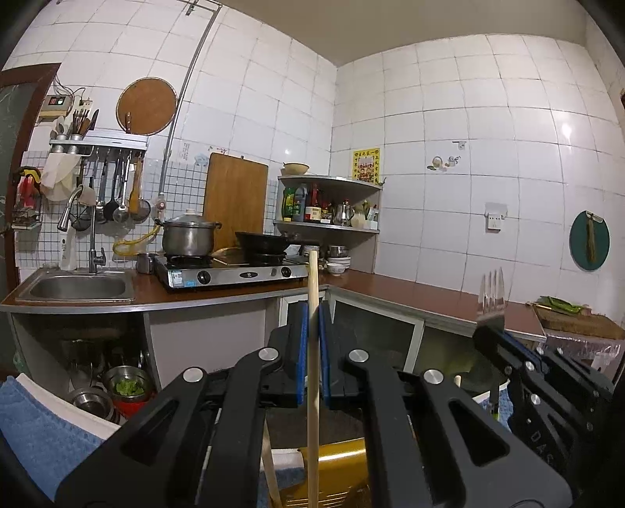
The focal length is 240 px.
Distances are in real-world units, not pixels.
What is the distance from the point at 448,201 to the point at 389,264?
0.609m

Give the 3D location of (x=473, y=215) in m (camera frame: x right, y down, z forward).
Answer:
(0.989, -0.206, 1.235)

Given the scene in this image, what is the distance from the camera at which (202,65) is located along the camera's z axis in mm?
1091

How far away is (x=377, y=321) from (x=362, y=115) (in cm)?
164.3

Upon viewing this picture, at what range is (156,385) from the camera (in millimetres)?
686

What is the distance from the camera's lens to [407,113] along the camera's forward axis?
4.972ft

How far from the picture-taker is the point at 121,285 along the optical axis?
0.744 m

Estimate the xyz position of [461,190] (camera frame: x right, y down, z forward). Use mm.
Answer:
(940, -373, 1287)

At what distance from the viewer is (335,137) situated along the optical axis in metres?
2.000

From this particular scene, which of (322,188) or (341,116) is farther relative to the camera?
(341,116)

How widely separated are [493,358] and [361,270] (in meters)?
1.724

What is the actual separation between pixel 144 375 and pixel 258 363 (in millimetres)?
1151

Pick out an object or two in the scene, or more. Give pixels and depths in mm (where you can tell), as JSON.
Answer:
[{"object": "blue towel", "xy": [43, 426]}, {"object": "gas stove", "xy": [234, 271], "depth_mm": 965}, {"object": "wok", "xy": [263, 244], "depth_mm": 1207}, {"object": "pot", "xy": [190, 237], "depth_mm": 914}, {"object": "brown L-shaped counter", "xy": [410, 291]}, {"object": "gold container", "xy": [339, 464]}]

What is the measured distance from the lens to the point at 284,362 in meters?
0.078

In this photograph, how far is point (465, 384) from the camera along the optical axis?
78.2 cm

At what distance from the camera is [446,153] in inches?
52.68

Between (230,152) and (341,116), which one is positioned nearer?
(230,152)

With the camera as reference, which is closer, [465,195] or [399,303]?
[399,303]
